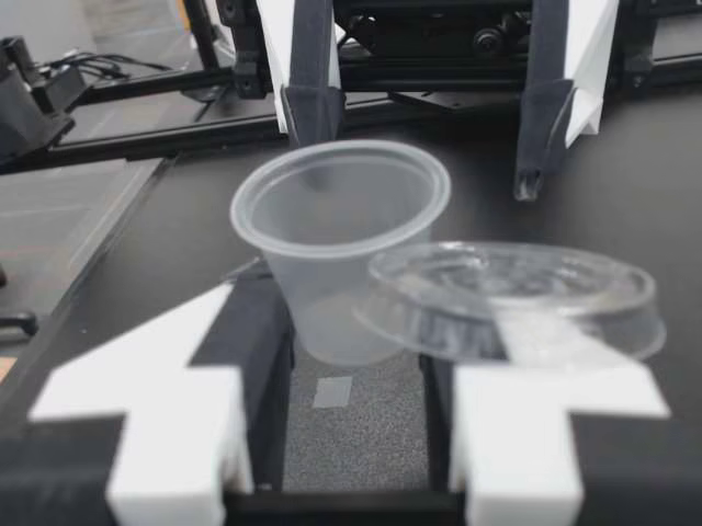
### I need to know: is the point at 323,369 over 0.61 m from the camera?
No

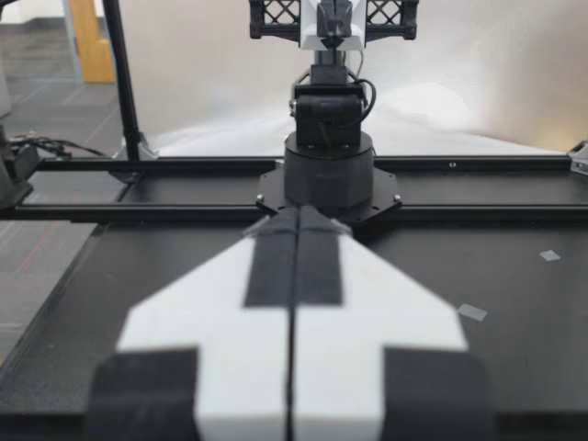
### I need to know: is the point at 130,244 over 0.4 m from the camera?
Yes

